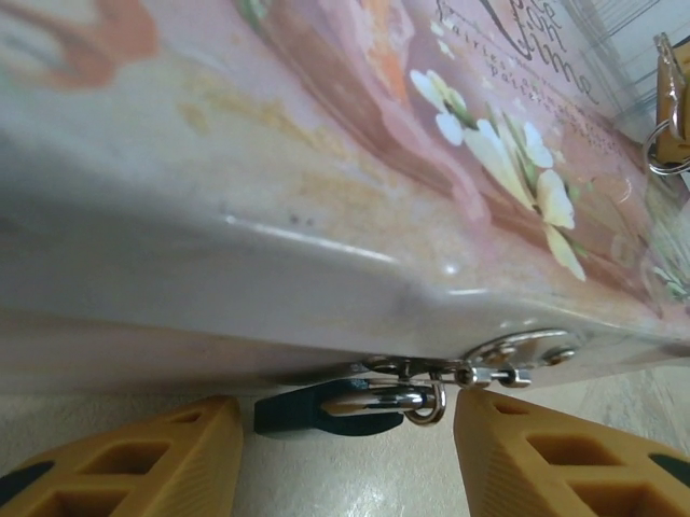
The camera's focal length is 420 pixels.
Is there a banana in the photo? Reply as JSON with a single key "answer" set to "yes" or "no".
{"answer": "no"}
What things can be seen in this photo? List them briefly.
Pink illustrated case, metal clasp, dark padlock-like object, orange gripper fingers
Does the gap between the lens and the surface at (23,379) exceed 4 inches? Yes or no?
no
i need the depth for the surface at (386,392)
~3.0 inches
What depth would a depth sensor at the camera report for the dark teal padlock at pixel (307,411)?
~3.4 inches
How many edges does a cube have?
Twelve edges
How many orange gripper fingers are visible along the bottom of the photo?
There are two orange gripper fingers.
